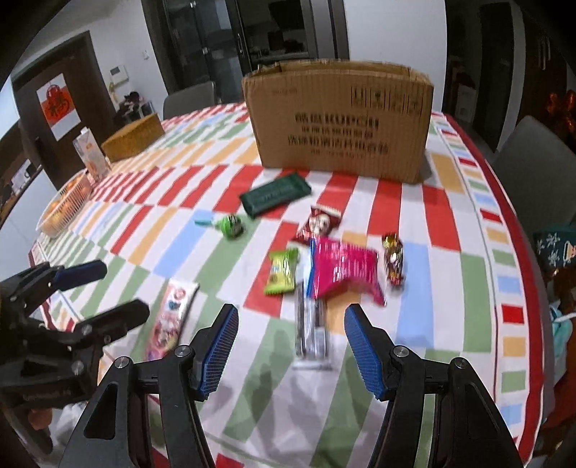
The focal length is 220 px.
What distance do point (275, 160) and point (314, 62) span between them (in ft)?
0.635

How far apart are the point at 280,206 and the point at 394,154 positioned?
16.0 centimetres

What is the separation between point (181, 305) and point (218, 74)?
191.3cm

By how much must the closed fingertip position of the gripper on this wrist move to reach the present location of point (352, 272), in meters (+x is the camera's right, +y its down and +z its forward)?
(0.047, -0.017, 0.041)

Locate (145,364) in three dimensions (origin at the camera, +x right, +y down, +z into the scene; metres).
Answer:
(-0.060, 0.048, 0.068)

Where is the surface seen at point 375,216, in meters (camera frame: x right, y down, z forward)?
(0.097, -0.036, 0.242)

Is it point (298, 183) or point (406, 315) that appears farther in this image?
point (298, 183)

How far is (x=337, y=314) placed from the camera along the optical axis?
0.594 ft

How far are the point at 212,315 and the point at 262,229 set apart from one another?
0.364 feet

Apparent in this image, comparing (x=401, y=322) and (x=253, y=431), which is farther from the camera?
(x=401, y=322)

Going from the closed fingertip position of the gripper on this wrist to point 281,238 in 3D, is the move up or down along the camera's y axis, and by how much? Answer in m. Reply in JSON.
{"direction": "up", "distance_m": 0.046}

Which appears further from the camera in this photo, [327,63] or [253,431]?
[327,63]

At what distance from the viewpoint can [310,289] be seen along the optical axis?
0.589ft

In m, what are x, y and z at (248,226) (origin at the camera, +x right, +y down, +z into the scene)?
(-0.051, -0.025, 0.259)

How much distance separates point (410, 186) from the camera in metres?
0.267

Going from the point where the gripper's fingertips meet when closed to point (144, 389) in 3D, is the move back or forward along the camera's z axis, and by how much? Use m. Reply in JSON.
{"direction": "back", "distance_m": 0.070}

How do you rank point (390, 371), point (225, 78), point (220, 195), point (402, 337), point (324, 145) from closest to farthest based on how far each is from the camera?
point (390, 371) < point (402, 337) < point (324, 145) < point (220, 195) < point (225, 78)

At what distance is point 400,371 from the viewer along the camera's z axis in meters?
0.068

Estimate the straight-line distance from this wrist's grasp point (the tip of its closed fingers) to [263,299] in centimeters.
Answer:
7.6

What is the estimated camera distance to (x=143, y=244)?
0.272m

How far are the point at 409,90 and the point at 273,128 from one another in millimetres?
179

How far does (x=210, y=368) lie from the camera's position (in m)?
0.075

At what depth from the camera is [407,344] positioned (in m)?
0.153

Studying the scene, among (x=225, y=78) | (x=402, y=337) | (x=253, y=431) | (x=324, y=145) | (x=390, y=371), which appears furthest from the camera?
(x=225, y=78)

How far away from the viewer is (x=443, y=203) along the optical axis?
0.241 m

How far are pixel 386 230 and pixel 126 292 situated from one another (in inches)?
12.75

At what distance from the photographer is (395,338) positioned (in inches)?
6.22
